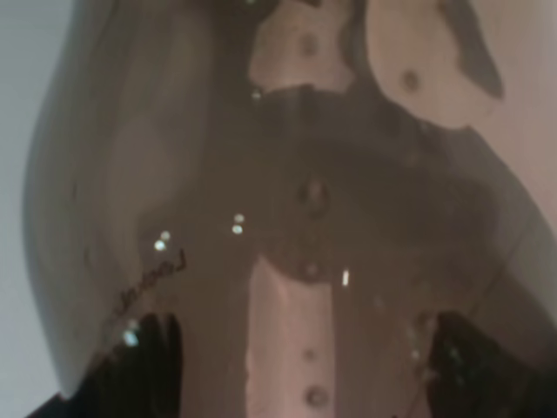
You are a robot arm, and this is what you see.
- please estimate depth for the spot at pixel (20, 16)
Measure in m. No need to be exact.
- approximately 0.31 m
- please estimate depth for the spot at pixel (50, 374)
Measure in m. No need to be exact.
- approximately 0.29 m
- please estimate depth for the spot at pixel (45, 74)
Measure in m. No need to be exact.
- approximately 0.31 m
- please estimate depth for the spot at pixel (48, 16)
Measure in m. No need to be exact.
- approximately 0.31 m
